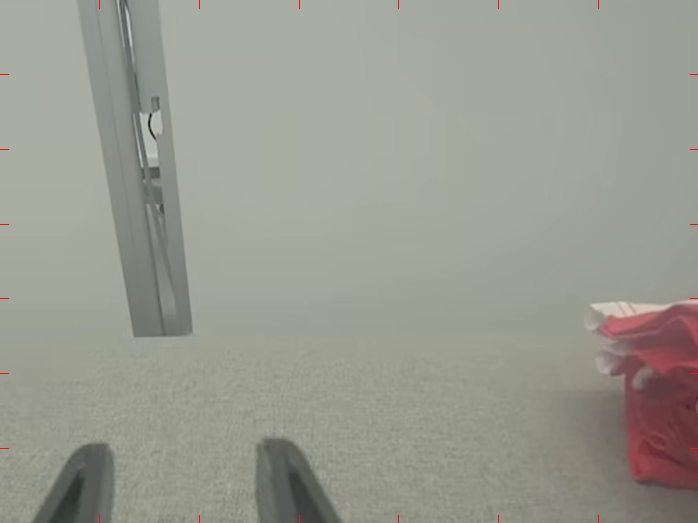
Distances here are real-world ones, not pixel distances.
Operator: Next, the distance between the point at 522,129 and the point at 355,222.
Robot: 17.0 centimetres
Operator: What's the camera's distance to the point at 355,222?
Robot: 75.2 centimetres
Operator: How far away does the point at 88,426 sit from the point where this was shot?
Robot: 35.0 centimetres
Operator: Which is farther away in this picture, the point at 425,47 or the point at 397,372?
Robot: The point at 425,47
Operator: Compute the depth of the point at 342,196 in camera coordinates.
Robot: 74.5 centimetres
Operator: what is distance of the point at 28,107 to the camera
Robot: 71.1 centimetres
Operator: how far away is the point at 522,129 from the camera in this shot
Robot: 72.5 centimetres
